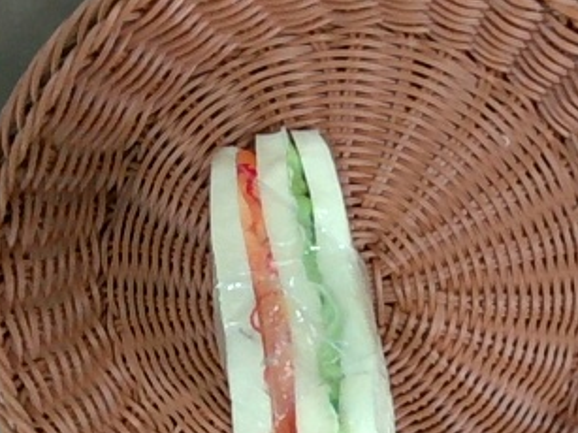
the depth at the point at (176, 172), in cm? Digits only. 31.4
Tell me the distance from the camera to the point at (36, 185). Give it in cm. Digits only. 29.2
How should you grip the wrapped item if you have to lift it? I should hold it gently by its sides, since it looks soft and could squash.
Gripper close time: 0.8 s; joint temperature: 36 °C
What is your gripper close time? 0.8 s
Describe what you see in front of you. I see a round, brown woven basket from above. Inside it lies what looks like a sandwich in clear plastic wrap, with pale bread layers and orange-red and green fillings. The sandwich runs past the bottom edge of the picture.
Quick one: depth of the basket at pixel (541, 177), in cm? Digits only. 29.3
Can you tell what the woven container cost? No, I can't tell its price from the photo.
